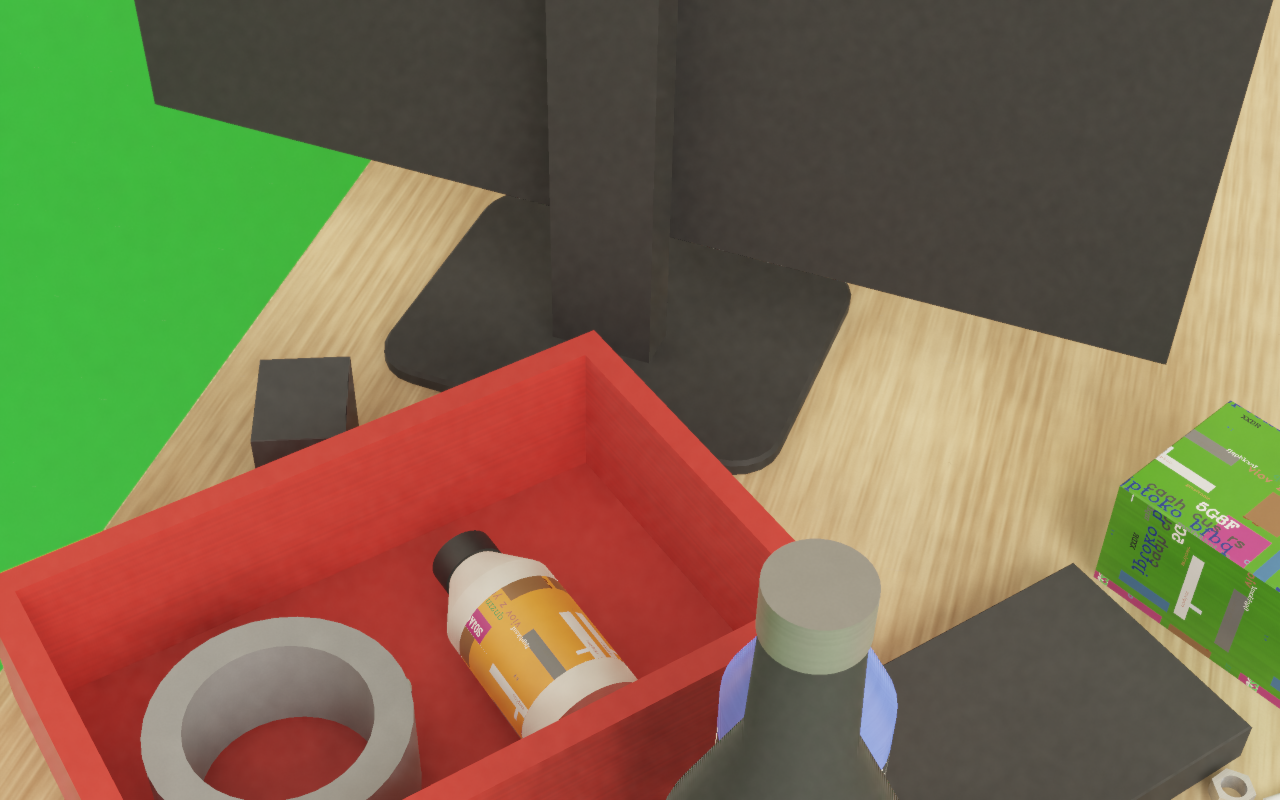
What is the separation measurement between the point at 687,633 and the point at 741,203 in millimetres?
215

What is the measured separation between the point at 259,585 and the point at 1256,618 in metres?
0.442

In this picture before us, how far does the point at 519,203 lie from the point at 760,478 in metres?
0.248

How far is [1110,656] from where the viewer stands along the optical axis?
0.781 m

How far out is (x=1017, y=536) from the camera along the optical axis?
0.863 meters

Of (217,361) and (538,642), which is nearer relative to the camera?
(538,642)

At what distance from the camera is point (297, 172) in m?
2.484

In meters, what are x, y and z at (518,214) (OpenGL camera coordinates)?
(-0.070, 0.107, -1.026)

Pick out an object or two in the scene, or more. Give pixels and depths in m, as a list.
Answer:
- bottle (523, 634): 0.743 m
- box (1054, 706): 0.761 m

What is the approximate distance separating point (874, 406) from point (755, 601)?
184mm

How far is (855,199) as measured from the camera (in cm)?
85.0

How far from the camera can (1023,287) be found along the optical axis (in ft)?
2.775

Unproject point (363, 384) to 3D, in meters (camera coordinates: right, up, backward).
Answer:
(-0.145, 0.008, -0.934)

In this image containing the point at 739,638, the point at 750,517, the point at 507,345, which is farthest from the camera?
the point at 507,345

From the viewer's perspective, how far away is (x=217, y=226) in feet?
7.847

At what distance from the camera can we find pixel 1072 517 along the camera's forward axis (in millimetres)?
872

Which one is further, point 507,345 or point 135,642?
point 507,345

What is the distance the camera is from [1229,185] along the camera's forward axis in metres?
1.076
